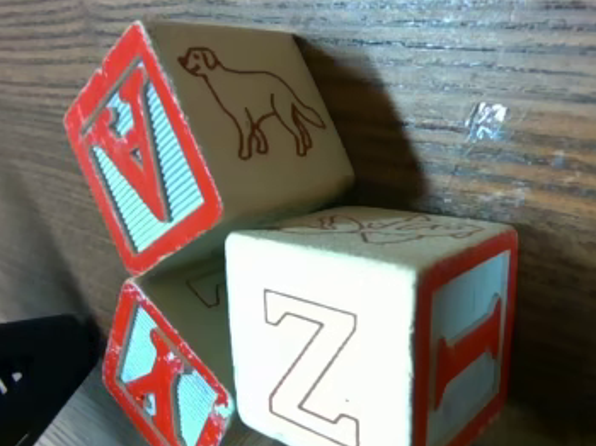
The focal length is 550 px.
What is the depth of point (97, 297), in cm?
16.2
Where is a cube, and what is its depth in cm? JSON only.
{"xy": [373, 290], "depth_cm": 6.1}
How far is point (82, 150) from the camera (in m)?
0.090
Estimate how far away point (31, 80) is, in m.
0.154
